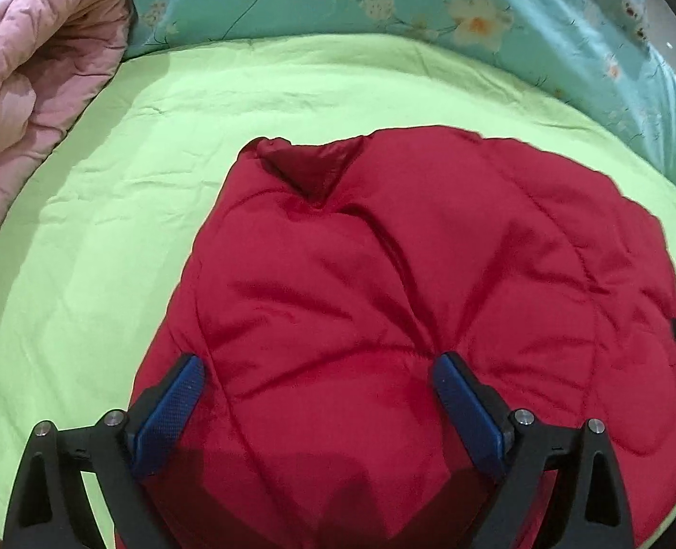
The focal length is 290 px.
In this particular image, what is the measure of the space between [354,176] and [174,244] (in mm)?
144

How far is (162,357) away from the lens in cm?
10.6

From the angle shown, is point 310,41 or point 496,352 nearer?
point 496,352

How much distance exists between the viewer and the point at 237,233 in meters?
0.12

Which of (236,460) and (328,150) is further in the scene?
(328,150)

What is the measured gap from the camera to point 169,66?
304mm

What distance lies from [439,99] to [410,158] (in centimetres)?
27.8

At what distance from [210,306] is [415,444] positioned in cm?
9.4

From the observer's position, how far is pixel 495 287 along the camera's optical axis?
0.11 meters

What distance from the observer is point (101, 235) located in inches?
7.52

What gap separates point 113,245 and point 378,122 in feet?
0.93

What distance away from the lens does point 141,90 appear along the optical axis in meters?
0.29

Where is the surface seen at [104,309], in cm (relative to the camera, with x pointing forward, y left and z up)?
(16.2, 16.7, -2.6)

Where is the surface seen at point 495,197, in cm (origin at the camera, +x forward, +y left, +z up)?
(11.9, -7.3, 3.5)

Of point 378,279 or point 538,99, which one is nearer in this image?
point 378,279

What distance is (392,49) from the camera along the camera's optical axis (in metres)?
0.32

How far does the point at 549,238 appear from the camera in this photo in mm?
110

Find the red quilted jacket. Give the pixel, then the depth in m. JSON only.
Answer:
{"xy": [405, 304], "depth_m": 0.112}
